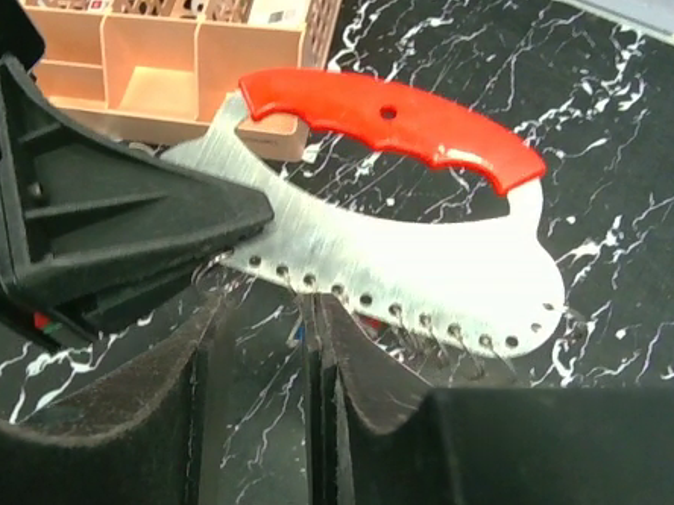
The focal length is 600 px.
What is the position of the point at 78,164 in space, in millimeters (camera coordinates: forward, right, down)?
(206, -92, -31)

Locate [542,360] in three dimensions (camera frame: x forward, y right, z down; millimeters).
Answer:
(422, 141, 74)

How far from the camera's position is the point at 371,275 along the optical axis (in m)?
0.195

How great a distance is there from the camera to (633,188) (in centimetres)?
46.7

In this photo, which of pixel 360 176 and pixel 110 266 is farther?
pixel 360 176

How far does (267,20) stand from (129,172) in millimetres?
348

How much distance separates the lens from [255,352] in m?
0.435

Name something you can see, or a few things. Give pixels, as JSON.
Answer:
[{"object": "keyring", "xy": [383, 117]}]

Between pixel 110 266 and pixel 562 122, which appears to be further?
pixel 562 122

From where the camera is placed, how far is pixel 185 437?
0.084 m

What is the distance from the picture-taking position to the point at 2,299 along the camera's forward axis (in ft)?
0.593

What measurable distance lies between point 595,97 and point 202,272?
415 mm

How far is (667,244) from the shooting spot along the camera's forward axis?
448 mm

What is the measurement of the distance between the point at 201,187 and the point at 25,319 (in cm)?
7.3

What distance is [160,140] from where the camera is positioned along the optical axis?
502 mm

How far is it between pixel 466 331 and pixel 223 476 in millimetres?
275

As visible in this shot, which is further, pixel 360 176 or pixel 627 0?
pixel 627 0

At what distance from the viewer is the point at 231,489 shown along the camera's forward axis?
401 millimetres
